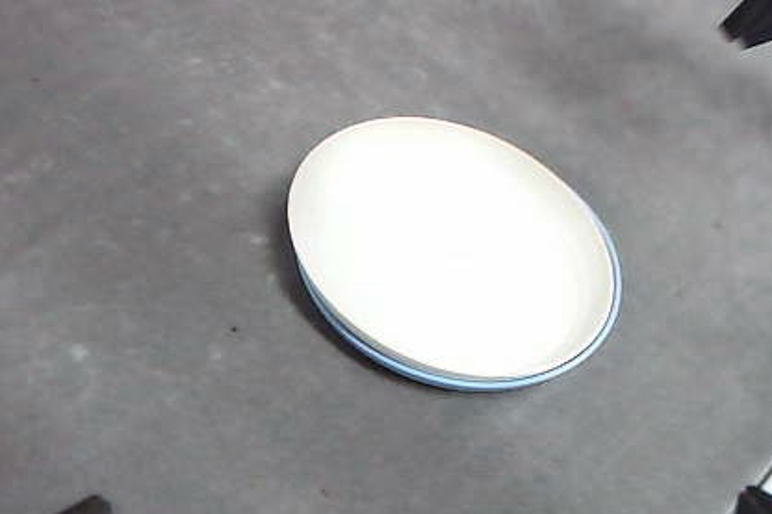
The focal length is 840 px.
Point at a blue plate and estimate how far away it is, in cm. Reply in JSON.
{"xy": [461, 386], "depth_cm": 45.8}
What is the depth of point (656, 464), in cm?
47.1
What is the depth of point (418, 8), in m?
0.702
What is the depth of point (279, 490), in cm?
41.7
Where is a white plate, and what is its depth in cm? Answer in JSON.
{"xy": [453, 249], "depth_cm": 52.4}
